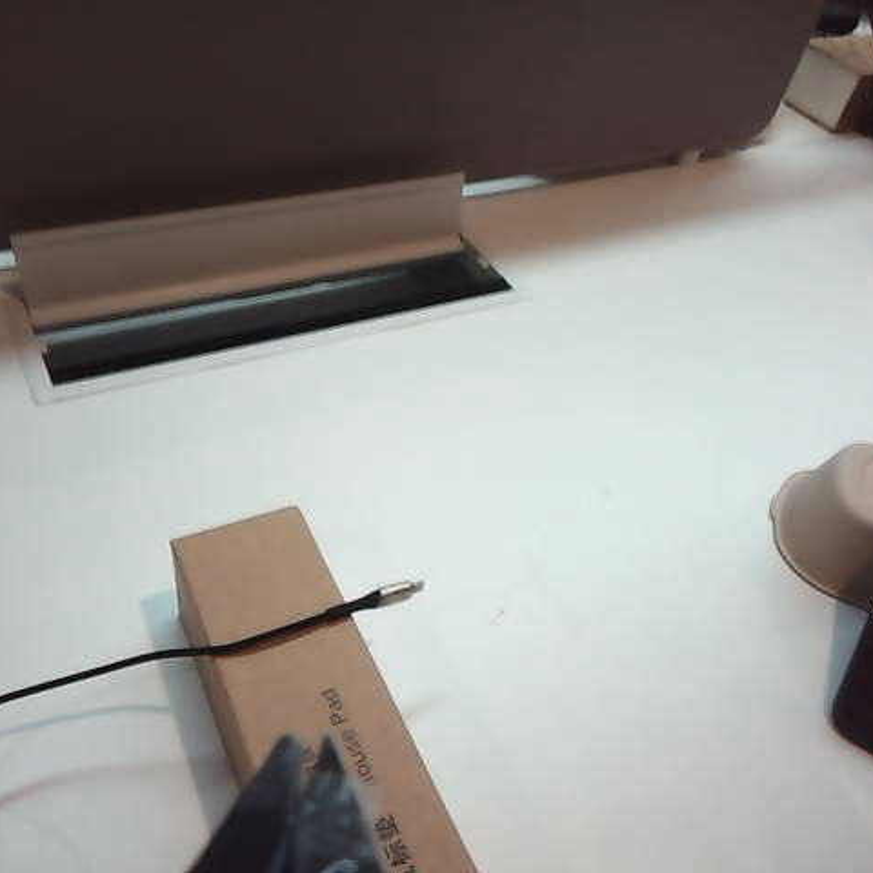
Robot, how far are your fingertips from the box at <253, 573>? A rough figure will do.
Around 30cm to the box at <253, 573>.

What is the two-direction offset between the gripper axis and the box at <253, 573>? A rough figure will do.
Shift 6cm left and 17cm down.

